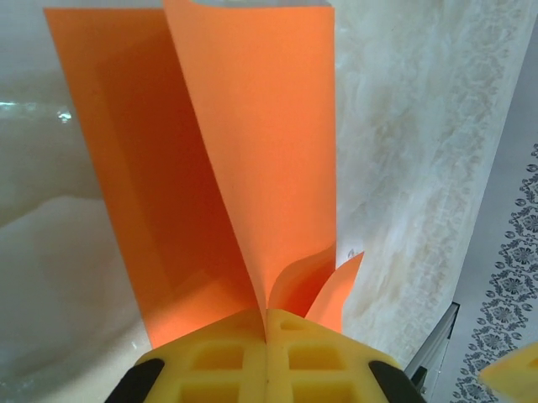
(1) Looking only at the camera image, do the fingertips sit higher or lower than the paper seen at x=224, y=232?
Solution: lower
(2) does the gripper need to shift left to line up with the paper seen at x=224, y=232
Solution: yes
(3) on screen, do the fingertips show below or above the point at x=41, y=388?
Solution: above
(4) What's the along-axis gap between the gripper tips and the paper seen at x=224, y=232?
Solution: approximately 20 millimeters
